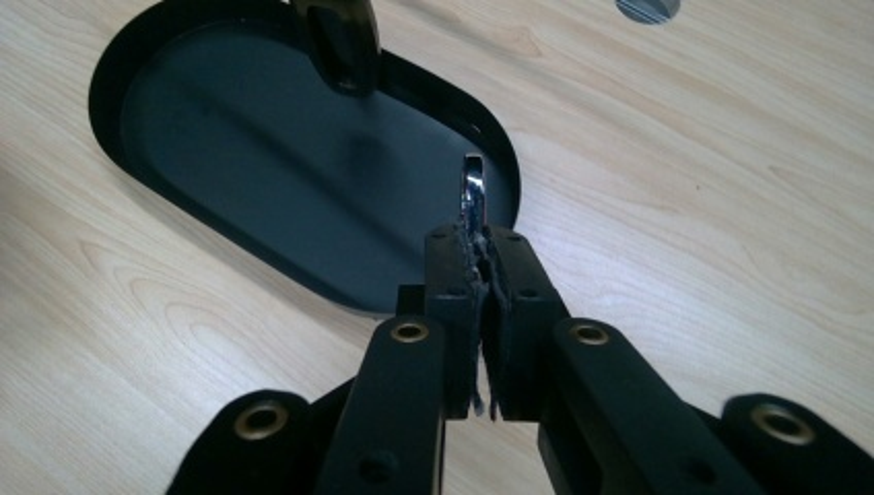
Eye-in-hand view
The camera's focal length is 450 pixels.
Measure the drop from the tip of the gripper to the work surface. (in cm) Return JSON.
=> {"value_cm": 16.2}
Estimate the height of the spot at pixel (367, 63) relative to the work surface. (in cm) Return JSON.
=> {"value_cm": 10.2}
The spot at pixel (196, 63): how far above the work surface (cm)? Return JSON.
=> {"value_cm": 0.0}
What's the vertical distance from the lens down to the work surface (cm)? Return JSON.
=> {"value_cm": 27.2}
